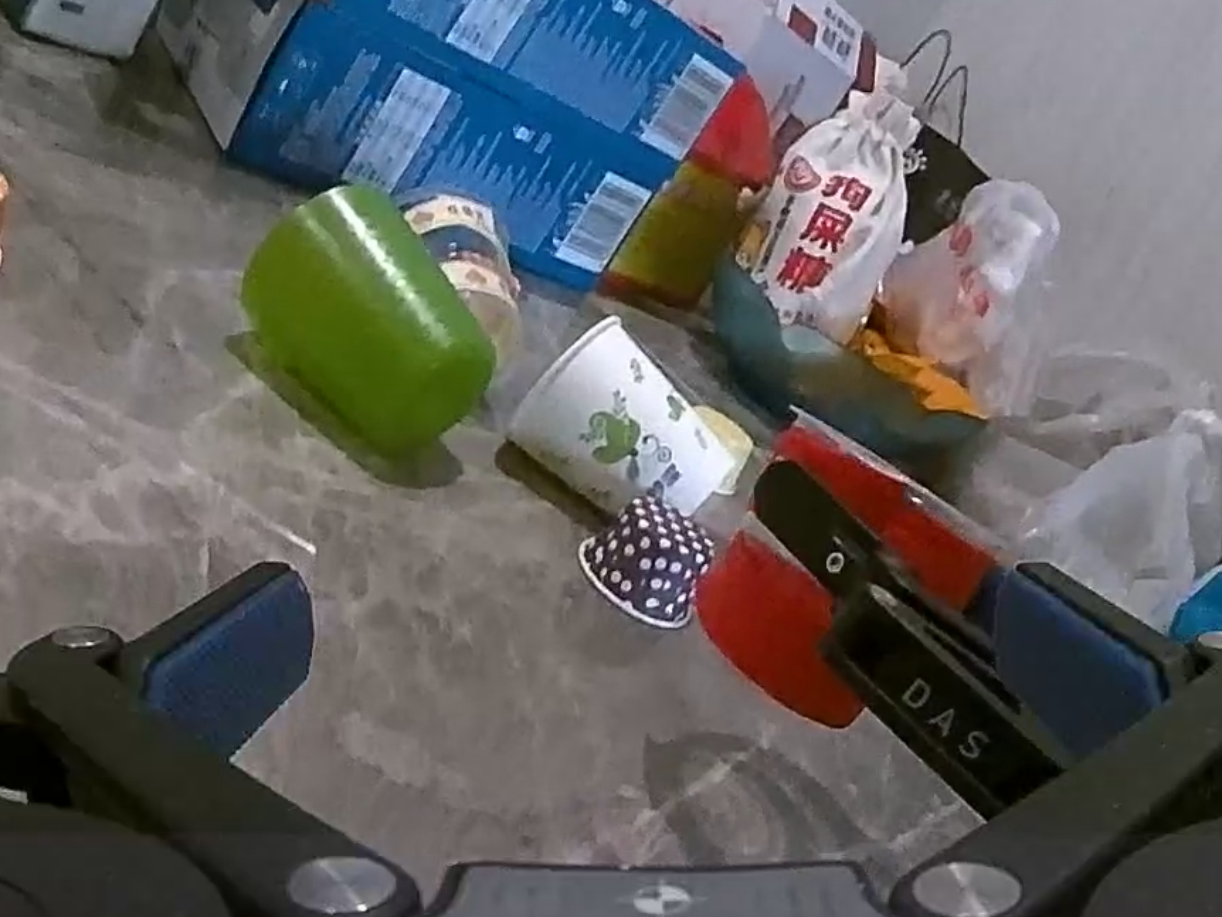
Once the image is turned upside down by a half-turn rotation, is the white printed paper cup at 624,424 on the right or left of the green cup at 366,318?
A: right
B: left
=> B: left
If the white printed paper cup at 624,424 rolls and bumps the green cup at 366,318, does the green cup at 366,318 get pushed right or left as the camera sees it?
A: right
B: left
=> B: left
